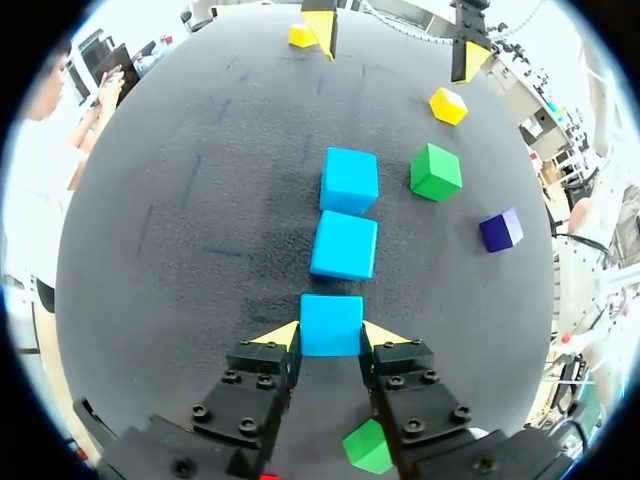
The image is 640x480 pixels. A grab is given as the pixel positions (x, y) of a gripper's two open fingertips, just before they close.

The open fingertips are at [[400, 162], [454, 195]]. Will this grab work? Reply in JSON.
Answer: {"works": true}

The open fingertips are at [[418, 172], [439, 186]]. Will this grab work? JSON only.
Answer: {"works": false, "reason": "too_narrow"}

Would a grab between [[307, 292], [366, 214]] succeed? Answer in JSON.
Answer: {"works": false, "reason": "blocked"}

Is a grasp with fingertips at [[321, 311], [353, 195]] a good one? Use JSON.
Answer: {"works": false, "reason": "blocked"}

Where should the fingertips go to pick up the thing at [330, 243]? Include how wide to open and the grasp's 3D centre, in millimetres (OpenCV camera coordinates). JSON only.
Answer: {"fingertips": [[294, 243], [380, 260]], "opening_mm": 54, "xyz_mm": [5, 5, 126]}

